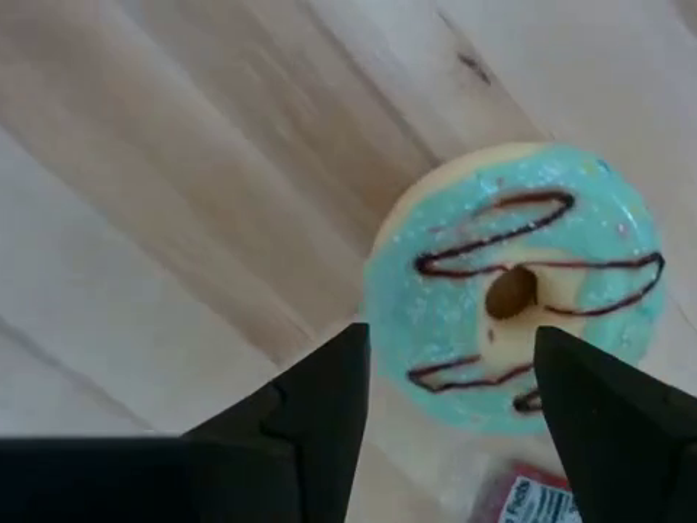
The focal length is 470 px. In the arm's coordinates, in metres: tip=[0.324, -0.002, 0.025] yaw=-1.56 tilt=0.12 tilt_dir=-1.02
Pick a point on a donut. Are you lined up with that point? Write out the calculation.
Donut: at (517, 249)
Spot straight below the gripper: (448, 324)
Offset right in the picture ≈ 0.016 m
Offset up in the picture ≈ 0.019 m
Picture right, in the arm's axes = (cos(yaw), sin(yaw)) = (cos(-1.56), sin(-1.56)) = (0.011, -1.000)
Picture up, in the arm's axes = (-sin(yaw), cos(yaw)) = (1.000, 0.011)
Move = offset right × picture right + offset up × picture up = 0.016 × (0.011, -1.000) + 0.019 × (1.000, 0.011) = (0.019, -0.016) m
Goal = tip + move = (0.324, -0.002) + (0.019, -0.016) = (0.343, -0.018) m
Distance to move = √(0.019² + (-0.016)²) = 0.025 m
Lined up (within 0.02 m)? 0.025 ≥ 0.02, so no
